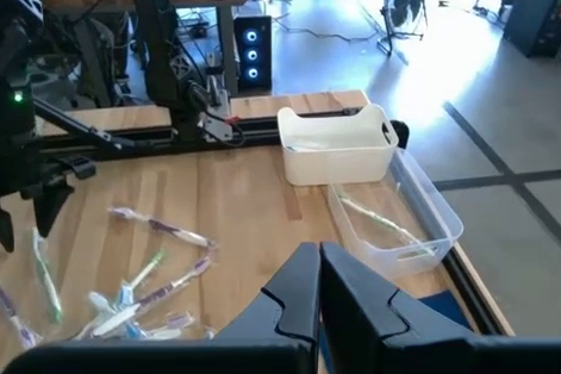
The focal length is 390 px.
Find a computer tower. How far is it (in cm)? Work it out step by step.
Location: (251, 25)
Opposite edges: (252, 15), (254, 89)
Span in pixels = sqrt((254 - 252)**2 + (89 - 15)**2) = 74 px
Physical span ~ 44.8 cm
Depth = focal length * physical span / span in pixels = 390 * 44.8 / 74 = 236.1 cm
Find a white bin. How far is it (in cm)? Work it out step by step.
Location: (323, 157)
Opposite edges: (282, 147), (396, 143)
Span in pixels = sqrt((396 - 282)**2 + (147 - 143)**2) = 114 px
Physical span ~ 20.3 cm
Depth = focal length * physical span / span in pixels = 390 * 20.3 / 114 = 69.4 cm
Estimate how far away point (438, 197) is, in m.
0.590
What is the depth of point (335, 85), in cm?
269.5
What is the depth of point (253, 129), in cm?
77.8
